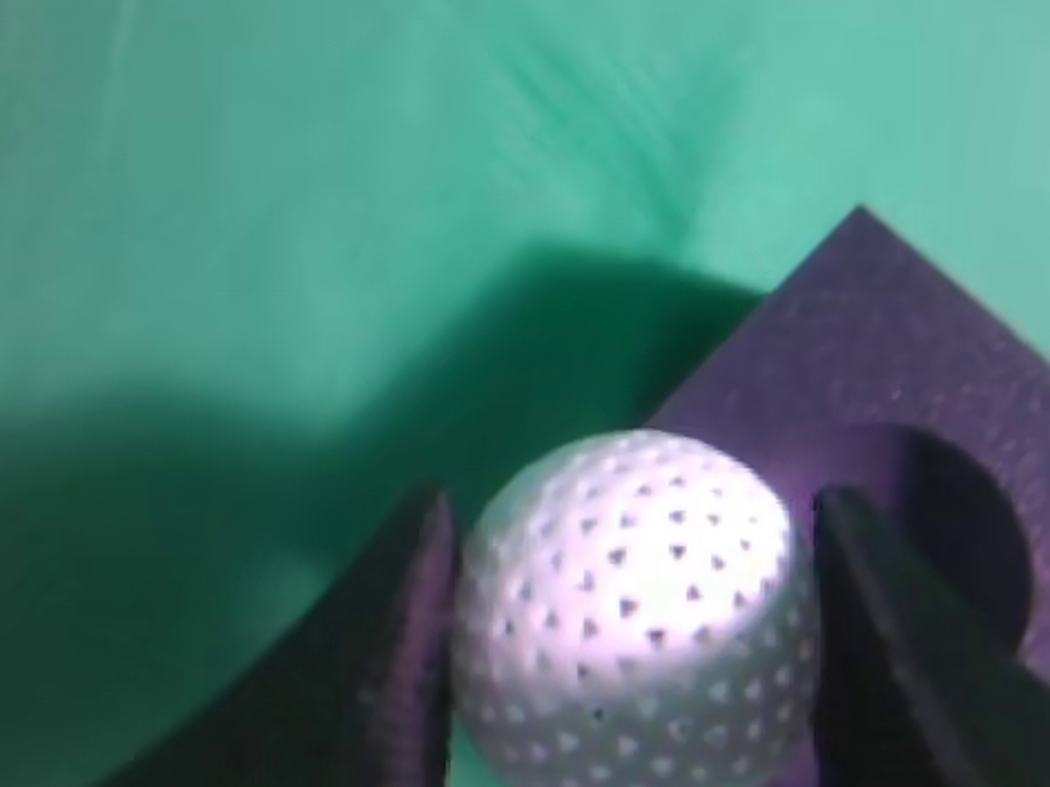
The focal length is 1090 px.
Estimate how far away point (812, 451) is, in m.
0.179
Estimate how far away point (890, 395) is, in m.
0.179
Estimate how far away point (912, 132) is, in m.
0.281
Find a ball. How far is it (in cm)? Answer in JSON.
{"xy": [634, 627], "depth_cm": 9.6}
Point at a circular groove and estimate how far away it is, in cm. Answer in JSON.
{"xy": [957, 531], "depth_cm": 17.9}
